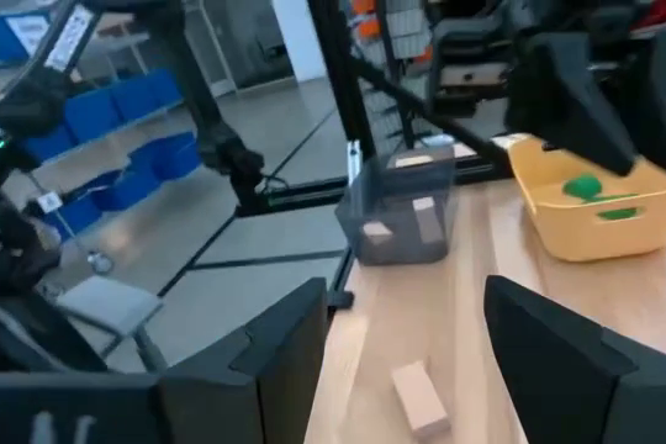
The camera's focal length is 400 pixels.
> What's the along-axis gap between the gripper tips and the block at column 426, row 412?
Something like 14.3 centimeters.
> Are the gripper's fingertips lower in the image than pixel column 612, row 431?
No.
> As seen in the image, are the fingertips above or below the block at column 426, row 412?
The fingertips appear above the block at column 426, row 412 in the image.
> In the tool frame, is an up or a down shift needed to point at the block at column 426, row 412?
Go down.
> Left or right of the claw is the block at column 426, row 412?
For the block at column 426, row 412, it's right.
